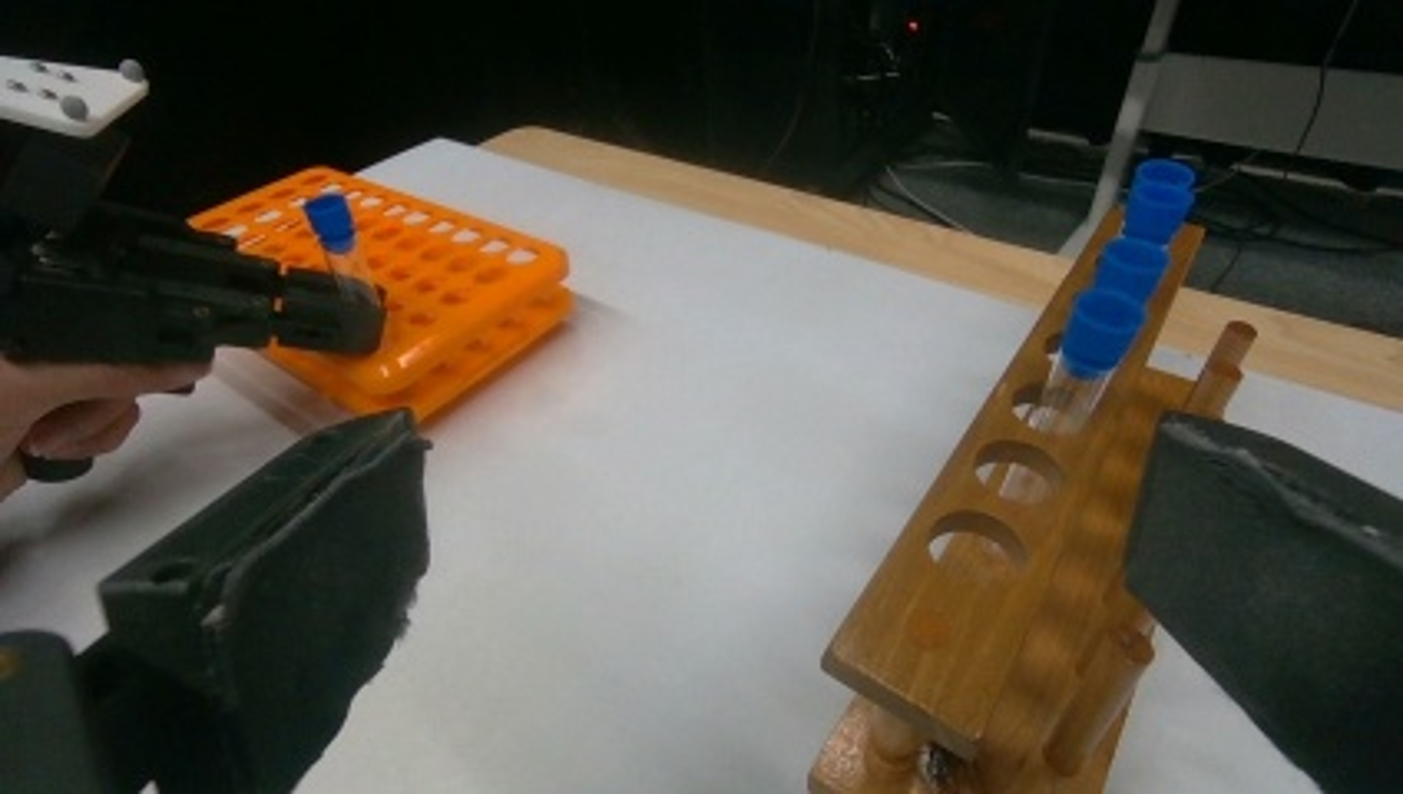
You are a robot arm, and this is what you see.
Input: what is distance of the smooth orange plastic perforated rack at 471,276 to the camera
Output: 36.1 cm
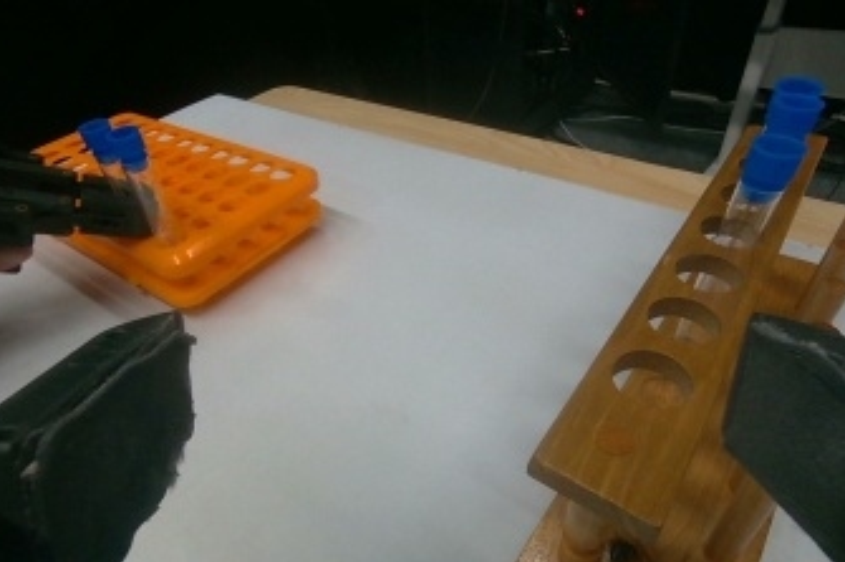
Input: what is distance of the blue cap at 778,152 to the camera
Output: 18.6 cm
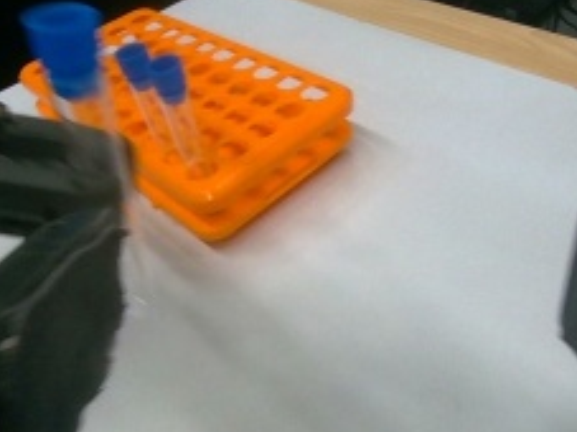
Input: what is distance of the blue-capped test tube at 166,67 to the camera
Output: 25.5 cm
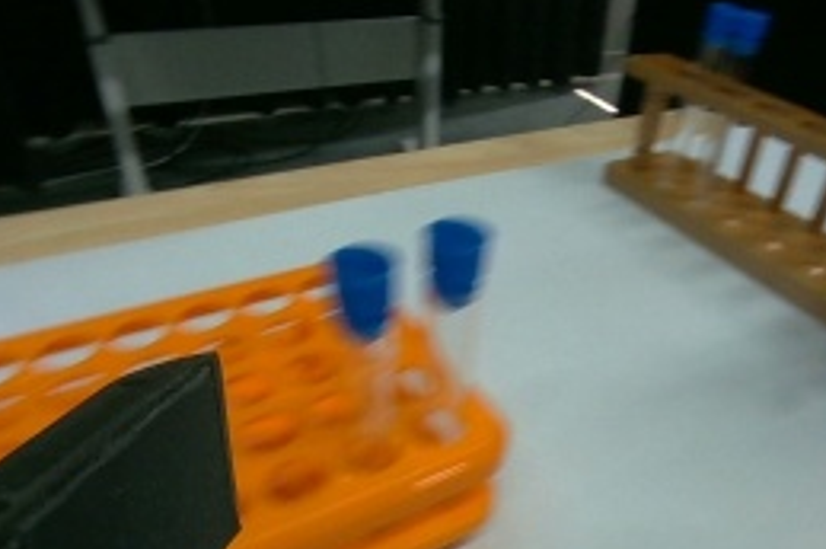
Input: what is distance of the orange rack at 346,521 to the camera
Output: 19.0 cm
